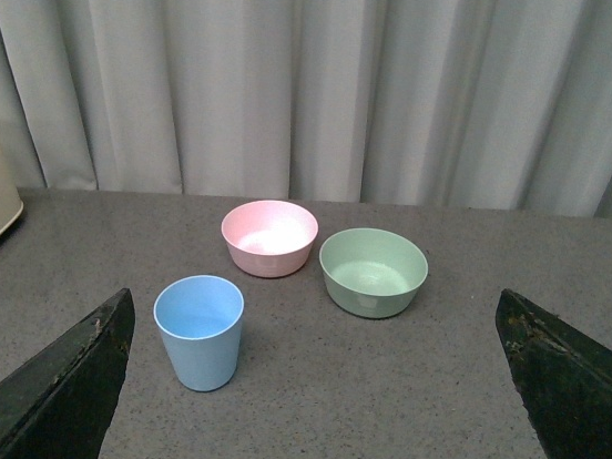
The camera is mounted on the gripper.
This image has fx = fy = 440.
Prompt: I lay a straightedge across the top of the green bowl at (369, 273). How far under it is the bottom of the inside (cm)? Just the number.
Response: 4.5

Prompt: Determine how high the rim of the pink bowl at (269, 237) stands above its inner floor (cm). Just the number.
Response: 4.4

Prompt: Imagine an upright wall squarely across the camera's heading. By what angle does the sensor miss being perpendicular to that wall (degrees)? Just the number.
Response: 56

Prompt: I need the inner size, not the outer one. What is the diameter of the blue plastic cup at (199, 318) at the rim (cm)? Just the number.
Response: 7.2

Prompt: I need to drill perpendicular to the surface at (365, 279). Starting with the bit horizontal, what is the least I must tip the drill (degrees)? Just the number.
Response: 82

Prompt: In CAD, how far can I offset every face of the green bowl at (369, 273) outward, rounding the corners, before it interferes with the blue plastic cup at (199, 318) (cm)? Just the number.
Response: 11.0

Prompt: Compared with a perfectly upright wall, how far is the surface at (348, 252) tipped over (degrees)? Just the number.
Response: 23

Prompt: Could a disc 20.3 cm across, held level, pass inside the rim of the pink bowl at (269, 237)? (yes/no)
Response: No.

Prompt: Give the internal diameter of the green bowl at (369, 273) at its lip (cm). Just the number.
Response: 11.1

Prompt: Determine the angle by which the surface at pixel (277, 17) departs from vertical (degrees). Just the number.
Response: 0

